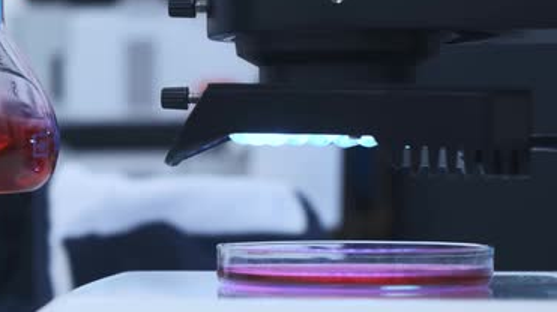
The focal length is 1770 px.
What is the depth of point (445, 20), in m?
0.599
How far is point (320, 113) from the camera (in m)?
0.594
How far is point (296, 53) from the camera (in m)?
0.615
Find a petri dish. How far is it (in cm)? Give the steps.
Pixel: (353, 266)
Edges: (218, 266), (491, 266)
Span in pixels = 491 - 218 = 273 px
Physical span ≈ 9.1 cm
Distance = focal length × physical span / span in pixels = 1770 × 9.1 / 273 = 59.0 cm
